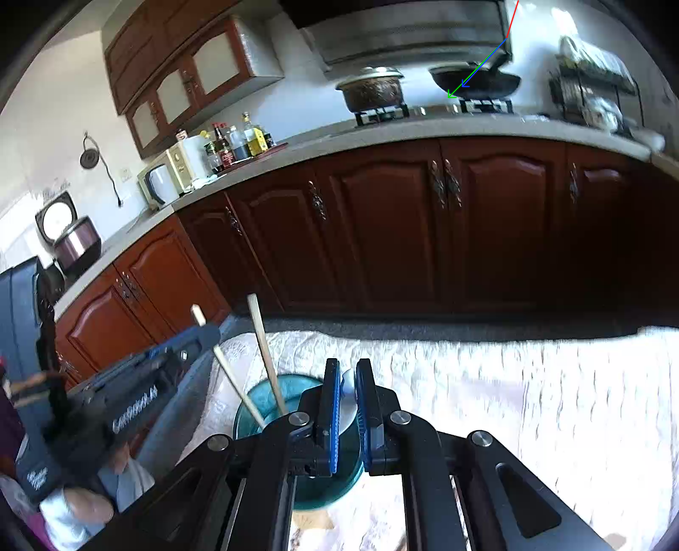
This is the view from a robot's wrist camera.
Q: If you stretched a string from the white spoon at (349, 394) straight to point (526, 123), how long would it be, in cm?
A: Approx. 77.5 centimeters.
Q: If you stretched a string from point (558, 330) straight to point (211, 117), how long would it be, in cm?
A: Approx. 215.1 centimeters.
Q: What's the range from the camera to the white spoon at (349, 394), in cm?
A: Approx. 11.7 centimeters.
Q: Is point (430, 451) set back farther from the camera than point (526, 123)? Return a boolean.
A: False
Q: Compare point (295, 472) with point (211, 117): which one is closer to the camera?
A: Point (295, 472).
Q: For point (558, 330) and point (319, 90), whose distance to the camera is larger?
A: Point (319, 90).
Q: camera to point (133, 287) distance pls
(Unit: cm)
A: Approx. 87.6 centimeters.
